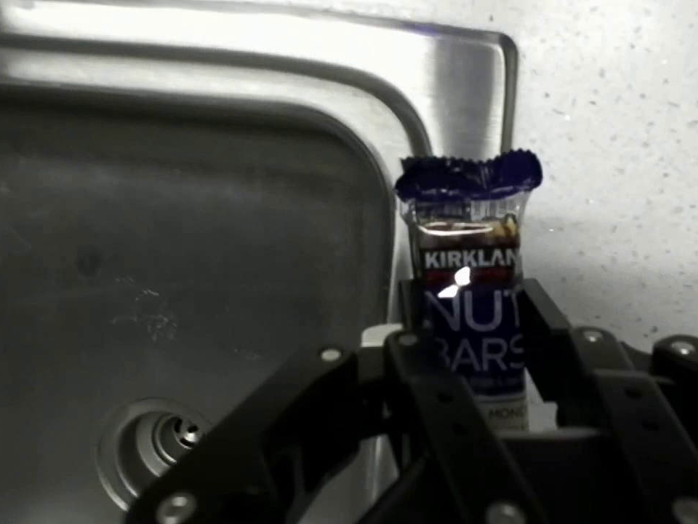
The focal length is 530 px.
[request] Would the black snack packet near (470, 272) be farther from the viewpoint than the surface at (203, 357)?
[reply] No.
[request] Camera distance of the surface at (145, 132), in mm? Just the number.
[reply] 380
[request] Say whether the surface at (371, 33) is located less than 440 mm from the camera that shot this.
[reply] Yes.
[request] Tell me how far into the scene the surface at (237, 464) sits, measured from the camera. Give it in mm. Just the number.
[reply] 89
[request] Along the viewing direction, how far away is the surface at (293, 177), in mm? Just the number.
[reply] 377
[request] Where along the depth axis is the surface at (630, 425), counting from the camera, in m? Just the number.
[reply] 0.086
